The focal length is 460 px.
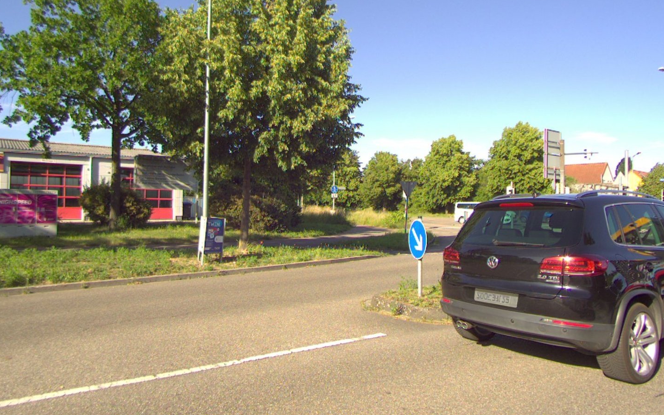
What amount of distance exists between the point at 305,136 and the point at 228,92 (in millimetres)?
2357

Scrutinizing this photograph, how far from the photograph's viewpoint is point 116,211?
18562 millimetres

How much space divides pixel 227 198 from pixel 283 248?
335 inches

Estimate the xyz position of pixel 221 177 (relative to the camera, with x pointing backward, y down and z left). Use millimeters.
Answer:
(-24245, -1578, 6003)

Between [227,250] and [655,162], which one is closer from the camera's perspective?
[227,250]

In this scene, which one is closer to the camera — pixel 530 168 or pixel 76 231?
pixel 76 231

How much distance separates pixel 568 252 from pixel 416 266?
8024 millimetres

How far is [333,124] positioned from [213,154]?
3.59 meters

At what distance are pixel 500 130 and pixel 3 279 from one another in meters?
65.8

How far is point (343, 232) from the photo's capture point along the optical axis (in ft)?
80.2

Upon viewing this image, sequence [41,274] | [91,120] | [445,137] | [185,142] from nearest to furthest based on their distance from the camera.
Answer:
[41,274]
[185,142]
[91,120]
[445,137]

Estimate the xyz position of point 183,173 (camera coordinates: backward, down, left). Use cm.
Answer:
(-2264, -164, 756)

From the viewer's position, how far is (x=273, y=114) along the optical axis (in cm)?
1196

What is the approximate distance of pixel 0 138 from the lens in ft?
93.4

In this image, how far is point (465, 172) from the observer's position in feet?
238

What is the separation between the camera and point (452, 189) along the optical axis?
70.9m

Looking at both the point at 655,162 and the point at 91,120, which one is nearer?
the point at 91,120

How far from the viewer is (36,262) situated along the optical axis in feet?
31.0

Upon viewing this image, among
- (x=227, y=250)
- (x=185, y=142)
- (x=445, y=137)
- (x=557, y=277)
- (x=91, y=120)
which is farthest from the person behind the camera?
(x=445, y=137)

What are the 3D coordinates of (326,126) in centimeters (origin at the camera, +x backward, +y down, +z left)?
(-1397, -238, 19)

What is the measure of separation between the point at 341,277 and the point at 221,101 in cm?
578

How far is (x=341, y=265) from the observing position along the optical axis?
1201 centimetres

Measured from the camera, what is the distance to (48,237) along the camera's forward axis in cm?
1509
